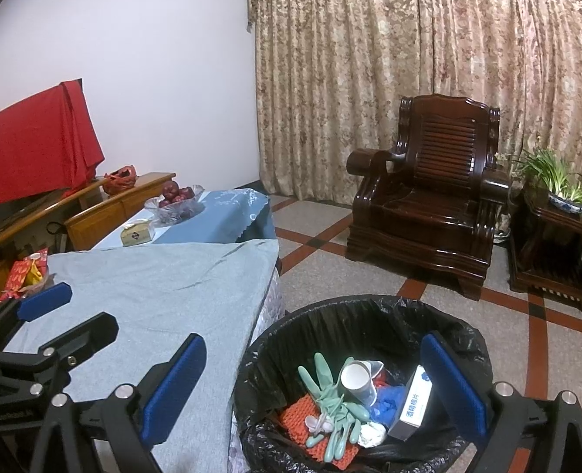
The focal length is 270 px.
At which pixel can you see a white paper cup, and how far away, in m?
(357, 379), 0.353 m

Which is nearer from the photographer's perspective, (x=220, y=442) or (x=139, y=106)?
(x=220, y=442)

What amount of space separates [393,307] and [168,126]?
2204 millimetres

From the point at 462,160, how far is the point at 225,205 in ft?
4.737

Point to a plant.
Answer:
(556, 179)

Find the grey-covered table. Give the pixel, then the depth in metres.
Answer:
(161, 292), 0.571 metres

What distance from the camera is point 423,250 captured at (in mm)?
1208

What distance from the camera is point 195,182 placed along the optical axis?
2304 millimetres

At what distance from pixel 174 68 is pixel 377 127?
1785 millimetres

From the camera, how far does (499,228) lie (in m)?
1.468

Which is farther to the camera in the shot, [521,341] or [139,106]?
[139,106]

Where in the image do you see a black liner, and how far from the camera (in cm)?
[270,340], 38.6 cm

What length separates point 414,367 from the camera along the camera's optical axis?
0.387 m

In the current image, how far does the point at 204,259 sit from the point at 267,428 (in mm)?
504

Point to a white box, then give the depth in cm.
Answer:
(414, 403), 27.8 cm

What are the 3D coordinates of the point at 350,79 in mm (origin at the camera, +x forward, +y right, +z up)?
(1924, 464, 1327)

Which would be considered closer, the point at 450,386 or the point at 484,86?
the point at 450,386

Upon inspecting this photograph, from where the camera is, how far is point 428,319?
0.378 meters

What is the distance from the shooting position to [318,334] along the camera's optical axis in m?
0.436

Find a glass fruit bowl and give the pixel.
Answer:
[176,200]

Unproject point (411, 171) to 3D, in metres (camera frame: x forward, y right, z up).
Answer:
(1.634, 0.800, 0.453)

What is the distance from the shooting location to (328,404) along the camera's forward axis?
14.06 inches

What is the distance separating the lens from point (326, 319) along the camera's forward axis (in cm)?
44.2
